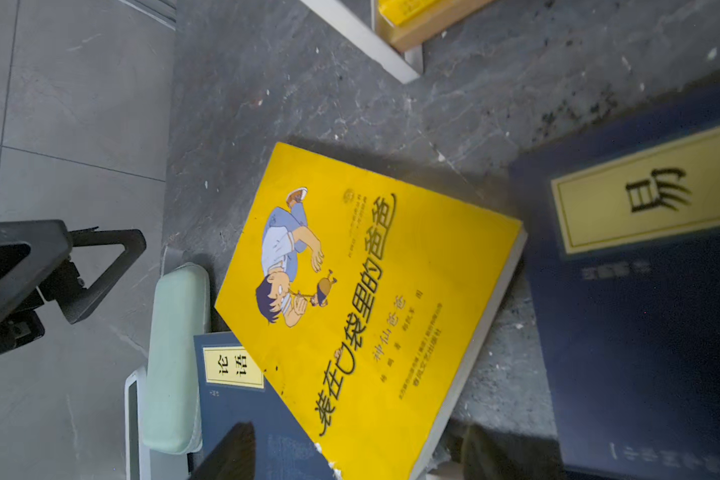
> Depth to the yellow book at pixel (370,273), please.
18.9 centimetres
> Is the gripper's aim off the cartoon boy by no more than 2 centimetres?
No
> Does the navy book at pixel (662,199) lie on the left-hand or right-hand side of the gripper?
Right
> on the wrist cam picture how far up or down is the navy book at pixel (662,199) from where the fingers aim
Up by 4.8 centimetres
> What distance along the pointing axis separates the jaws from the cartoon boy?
16.1 centimetres
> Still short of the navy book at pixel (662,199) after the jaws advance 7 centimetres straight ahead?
No
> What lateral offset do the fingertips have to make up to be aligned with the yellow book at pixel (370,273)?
Right by 0.9 centimetres
